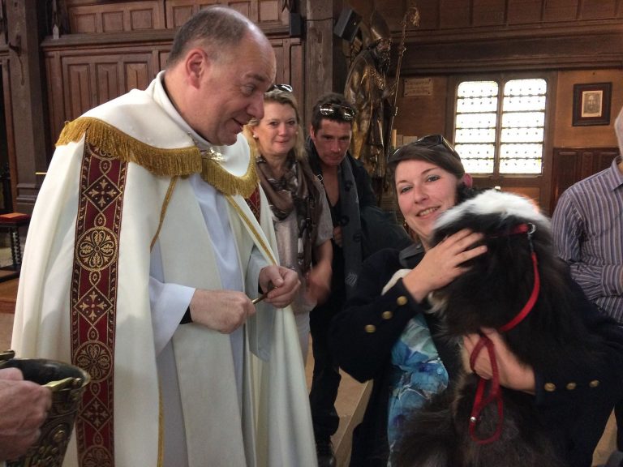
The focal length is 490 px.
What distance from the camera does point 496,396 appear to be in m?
1.04

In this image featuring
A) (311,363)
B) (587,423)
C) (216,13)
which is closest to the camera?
(587,423)

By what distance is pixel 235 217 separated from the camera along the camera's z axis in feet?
5.13

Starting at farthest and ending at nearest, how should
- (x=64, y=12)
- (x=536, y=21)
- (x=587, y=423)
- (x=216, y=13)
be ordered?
1. (x=536, y=21)
2. (x=64, y=12)
3. (x=216, y=13)
4. (x=587, y=423)

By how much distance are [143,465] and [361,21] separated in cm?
562

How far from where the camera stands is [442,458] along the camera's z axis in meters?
1.05

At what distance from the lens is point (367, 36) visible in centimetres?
638

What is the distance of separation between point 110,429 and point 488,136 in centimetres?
911

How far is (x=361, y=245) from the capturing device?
251cm

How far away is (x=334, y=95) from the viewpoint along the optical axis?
262cm

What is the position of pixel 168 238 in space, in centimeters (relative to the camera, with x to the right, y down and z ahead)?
(-39, 1, 135)

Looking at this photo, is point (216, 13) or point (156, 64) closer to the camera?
point (216, 13)

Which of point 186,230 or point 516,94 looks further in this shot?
point 516,94

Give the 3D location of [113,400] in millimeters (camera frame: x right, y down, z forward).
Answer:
(-499, 419, 1234)

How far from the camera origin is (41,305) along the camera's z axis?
1.19 m

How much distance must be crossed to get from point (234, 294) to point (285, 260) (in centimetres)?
105

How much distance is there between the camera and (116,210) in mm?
1238

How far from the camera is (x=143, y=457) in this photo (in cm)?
125

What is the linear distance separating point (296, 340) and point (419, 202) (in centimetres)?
63

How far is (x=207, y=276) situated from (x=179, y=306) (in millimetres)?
147

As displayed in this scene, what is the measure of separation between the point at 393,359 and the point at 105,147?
95 cm

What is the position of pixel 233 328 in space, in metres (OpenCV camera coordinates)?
(-0.20, 0.24, 1.25)

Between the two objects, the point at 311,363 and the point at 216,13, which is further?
the point at 311,363
